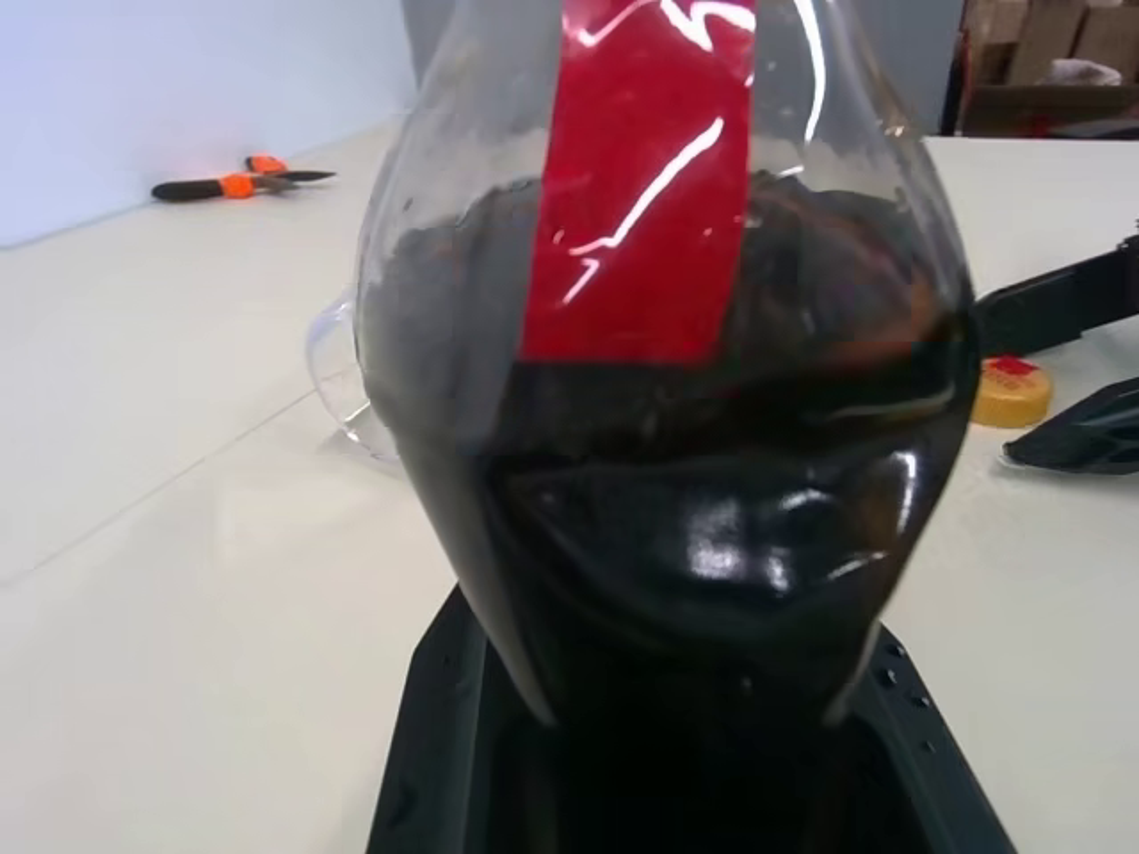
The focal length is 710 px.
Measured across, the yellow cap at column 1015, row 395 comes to 2.4 cm.
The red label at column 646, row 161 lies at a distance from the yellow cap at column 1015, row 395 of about 23.2 cm.
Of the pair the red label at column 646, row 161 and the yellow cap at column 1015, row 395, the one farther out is the yellow cap.
